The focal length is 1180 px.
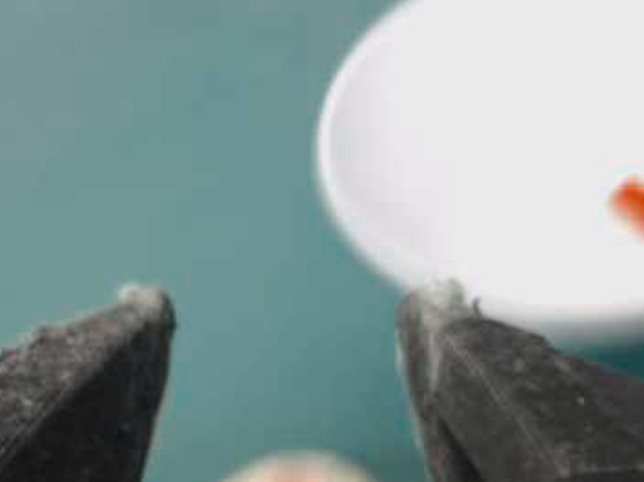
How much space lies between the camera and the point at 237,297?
1.362ft

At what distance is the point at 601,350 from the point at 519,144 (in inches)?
3.26

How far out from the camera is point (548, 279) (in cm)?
37.0

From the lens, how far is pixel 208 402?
1.264ft

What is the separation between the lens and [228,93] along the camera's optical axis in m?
0.498

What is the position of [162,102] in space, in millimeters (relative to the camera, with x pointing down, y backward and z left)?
(-59, -505, 68)

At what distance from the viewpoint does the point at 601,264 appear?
1.210 feet

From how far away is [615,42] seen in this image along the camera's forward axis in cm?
39.7

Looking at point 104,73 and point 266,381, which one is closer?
point 266,381

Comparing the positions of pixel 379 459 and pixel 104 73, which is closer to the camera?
pixel 379 459

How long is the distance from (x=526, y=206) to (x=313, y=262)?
77 millimetres

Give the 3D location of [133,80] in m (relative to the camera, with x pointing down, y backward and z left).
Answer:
(-0.071, -0.522, 0.083)

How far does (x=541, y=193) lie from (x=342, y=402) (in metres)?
0.097

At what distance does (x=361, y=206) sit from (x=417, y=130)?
52mm

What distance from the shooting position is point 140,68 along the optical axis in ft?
1.728

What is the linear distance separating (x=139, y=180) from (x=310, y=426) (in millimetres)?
149

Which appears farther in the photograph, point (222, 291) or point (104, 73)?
point (104, 73)

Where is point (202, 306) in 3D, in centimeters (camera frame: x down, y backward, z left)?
(2.3, -41.6, 4.2)

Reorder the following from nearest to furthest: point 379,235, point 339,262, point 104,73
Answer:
point 379,235, point 339,262, point 104,73

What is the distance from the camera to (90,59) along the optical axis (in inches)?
21.31

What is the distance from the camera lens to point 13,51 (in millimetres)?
562

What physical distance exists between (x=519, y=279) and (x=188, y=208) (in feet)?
0.465

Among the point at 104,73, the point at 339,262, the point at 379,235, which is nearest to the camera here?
the point at 379,235
